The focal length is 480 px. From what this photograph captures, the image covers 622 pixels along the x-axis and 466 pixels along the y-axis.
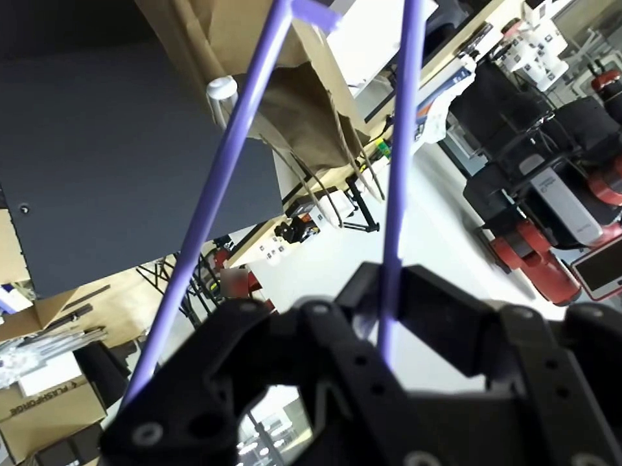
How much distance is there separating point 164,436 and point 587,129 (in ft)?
7.183

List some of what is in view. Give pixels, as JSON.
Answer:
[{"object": "purple hanger", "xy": [400, 130]}]

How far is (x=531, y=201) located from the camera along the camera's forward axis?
2.153 metres

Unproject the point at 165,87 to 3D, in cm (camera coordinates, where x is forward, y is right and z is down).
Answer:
(68.3, -20.9, -21.0)

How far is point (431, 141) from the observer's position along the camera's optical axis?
190.9 cm

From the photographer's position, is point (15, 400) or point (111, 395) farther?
point (111, 395)

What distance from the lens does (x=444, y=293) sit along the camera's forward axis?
0.137 metres

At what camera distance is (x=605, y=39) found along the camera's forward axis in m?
4.851

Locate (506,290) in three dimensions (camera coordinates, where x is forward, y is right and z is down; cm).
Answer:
(214.3, 87.6, 25.8)

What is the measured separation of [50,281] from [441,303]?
588 mm

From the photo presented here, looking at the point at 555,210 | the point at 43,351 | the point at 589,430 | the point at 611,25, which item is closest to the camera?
the point at 589,430

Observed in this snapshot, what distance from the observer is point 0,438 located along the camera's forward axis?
127.67 inches

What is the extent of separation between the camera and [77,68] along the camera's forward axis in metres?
0.599

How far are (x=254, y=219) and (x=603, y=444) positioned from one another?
30.48 inches

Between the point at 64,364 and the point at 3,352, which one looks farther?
the point at 64,364

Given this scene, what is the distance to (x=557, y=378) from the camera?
0.090 metres

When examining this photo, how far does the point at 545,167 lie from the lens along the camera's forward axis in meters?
1.996

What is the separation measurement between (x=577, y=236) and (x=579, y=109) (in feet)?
1.729
